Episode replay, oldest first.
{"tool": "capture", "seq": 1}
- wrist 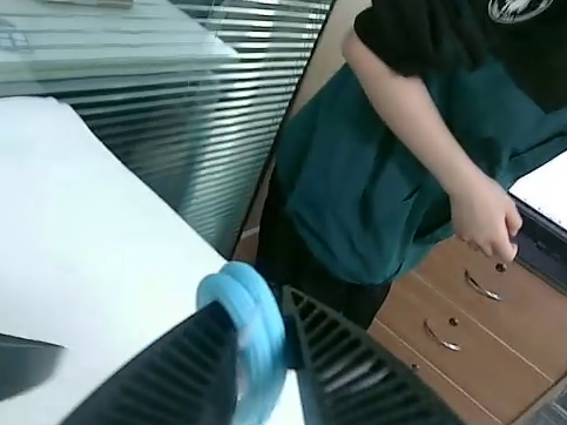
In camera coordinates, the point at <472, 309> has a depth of one hundred twenty-seven centimetres.
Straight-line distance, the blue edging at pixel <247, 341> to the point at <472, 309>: one hundred twenty-six centimetres.
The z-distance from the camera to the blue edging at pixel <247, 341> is twelve centimetres.
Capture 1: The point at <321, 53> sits one hundred thirteen centimetres from the camera.
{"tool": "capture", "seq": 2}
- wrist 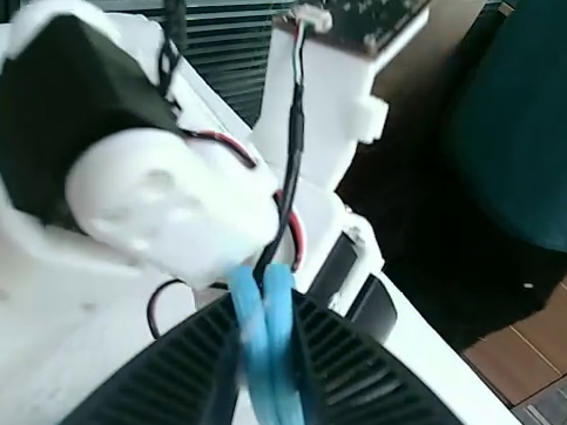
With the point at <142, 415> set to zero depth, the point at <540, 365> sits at one hundred twenty-four centimetres.
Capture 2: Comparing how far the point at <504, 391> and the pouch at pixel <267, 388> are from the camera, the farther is the point at <504, 391>.
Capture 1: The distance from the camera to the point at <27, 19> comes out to seventy centimetres.
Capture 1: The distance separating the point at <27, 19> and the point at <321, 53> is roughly sixty centimetres.
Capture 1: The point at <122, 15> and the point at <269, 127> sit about forty-seven centimetres from each other.
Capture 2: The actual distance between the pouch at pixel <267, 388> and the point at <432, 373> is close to forty-six centimetres.
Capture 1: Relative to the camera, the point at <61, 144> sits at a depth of seventy centimetres.
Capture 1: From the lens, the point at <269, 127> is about one hundred twenty centimetres away.
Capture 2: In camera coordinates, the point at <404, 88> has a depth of one hundred forty-two centimetres.
